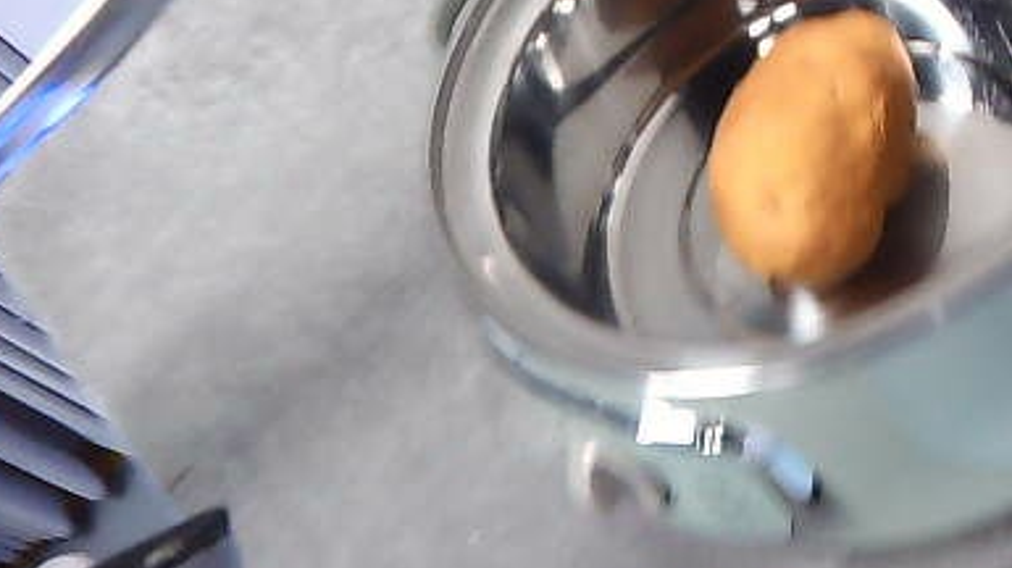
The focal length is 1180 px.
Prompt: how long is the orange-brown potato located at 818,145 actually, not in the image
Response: 0.093 m

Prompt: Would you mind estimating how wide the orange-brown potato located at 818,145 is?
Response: 0.064 m

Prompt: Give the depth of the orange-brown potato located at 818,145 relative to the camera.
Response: 0.366 m

